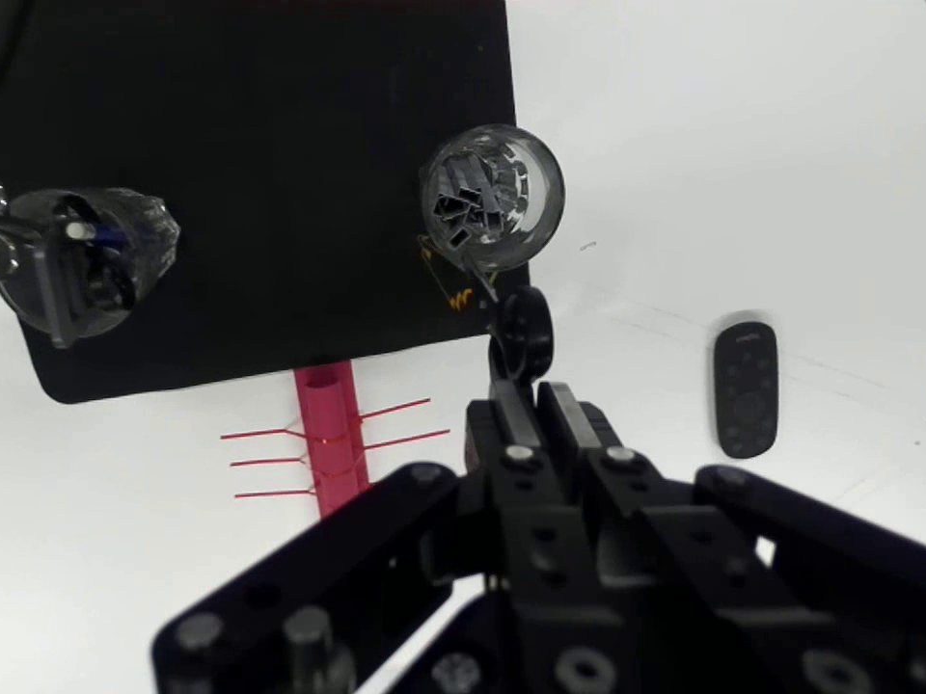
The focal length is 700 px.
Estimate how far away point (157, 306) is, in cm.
50.5
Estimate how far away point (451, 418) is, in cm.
55.8
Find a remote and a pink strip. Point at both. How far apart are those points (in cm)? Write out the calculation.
Remote: at (748, 389), depth ≈ 56.6 cm
Pink strip: at (331, 414), depth ≈ 51.9 cm
Difference in the image plane ≈ 33.1 cm
Depth difference = 56.6 − 51.9 = 4.7 cm
Distance = √(difference in the image plane² + depth difference²) = √(33.1² + 4.7²) = 33.4 cm
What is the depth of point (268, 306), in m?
0.512
